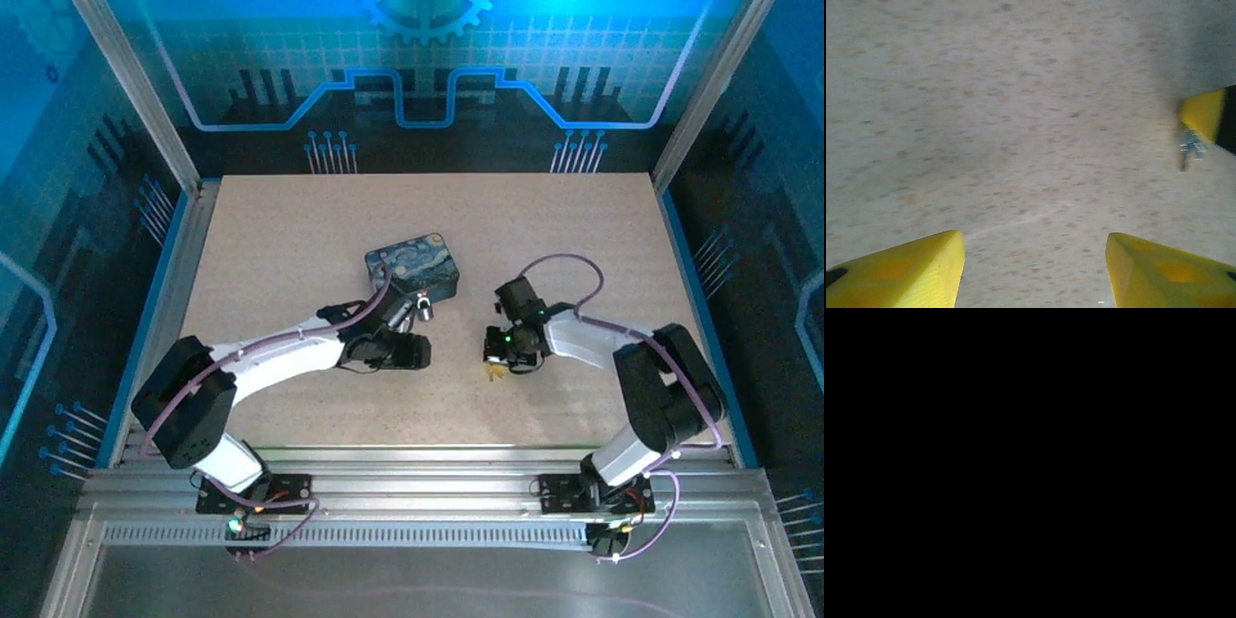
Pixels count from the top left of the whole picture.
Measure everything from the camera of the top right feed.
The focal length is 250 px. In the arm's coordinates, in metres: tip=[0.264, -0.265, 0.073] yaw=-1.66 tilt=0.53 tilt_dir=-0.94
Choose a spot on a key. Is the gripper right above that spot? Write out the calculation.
Key: at (1188, 144)
Where the gripper would land: (993, 198)
Error right in the image ~ 0.163 m
Error up in the image ~ 0.026 m
Image right, in the arm's axes = (cos(yaw), sin(yaw)) = (cos(-1.66), sin(-1.66)) = (-0.089, -0.996)
Image up, in the arm's axes = (-sin(yaw), cos(yaw)) = (0.996, -0.089)
Move = error right * image right + error up * image up = 0.163 * (-0.089, -0.996) + 0.026 * (0.996, -0.089) = (0.011, -0.165) m
Target = tip + move = (0.264, -0.265) + (0.011, -0.165) = (0.275, -0.430) m
Distance to move = sqrt(0.011**2 + (-0.165)**2) = 0.165 m
Lined up (within 0.02 m)? 0.165 >= 0.02, so no
